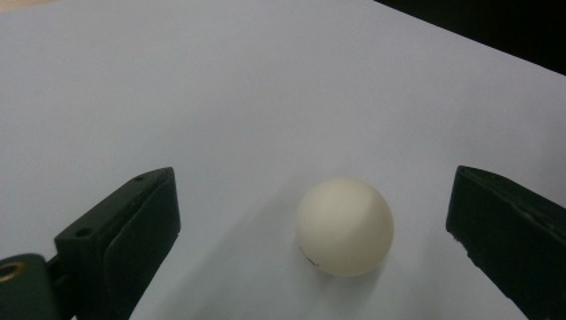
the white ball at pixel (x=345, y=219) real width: 37 mm
